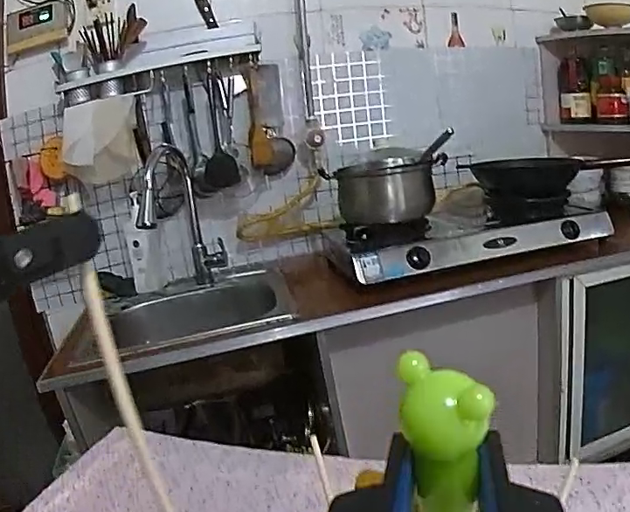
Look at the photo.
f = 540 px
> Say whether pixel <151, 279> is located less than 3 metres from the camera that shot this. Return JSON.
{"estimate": true}
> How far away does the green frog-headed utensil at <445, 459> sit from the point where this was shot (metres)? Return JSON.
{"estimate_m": 0.10}
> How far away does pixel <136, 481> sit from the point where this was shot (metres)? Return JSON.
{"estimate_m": 0.62}
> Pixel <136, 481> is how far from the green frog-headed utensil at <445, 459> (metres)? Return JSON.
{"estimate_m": 0.63}
